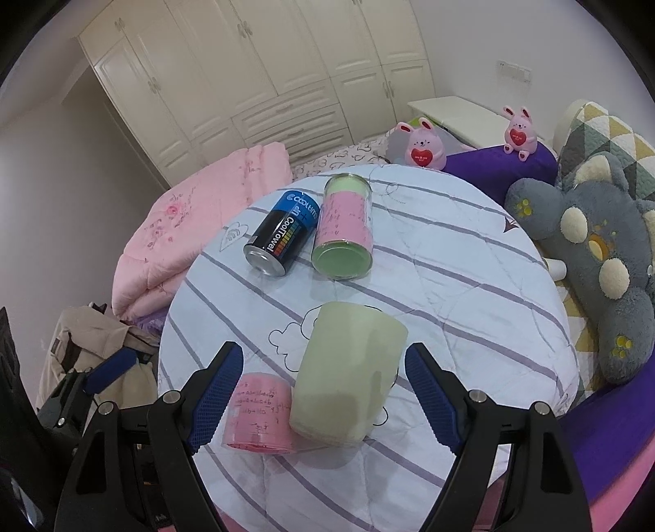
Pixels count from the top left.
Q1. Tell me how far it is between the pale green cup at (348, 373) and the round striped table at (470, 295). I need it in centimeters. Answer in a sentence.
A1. The straight-line distance between the pale green cup at (348, 373) and the round striped table at (470, 295) is 15.2 cm.

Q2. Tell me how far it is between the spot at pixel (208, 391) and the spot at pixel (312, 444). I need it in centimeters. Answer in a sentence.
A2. The straight-line distance between the spot at pixel (208, 391) and the spot at pixel (312, 444) is 15.9 cm.

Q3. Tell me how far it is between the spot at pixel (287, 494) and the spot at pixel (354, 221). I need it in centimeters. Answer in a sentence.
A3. The straight-line distance between the spot at pixel (287, 494) and the spot at pixel (354, 221) is 28.0 cm.

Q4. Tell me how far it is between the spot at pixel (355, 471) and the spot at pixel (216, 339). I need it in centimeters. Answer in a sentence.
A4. The straight-line distance between the spot at pixel (355, 471) and the spot at pixel (216, 339) is 23.1 cm.

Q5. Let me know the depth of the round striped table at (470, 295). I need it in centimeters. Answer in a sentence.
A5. The camera is separated from the round striped table at (470, 295) by 22.3 cm.

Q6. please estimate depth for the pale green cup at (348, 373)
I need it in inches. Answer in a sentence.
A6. The pale green cup at (348, 373) has a depth from the camera of 6.4 in.

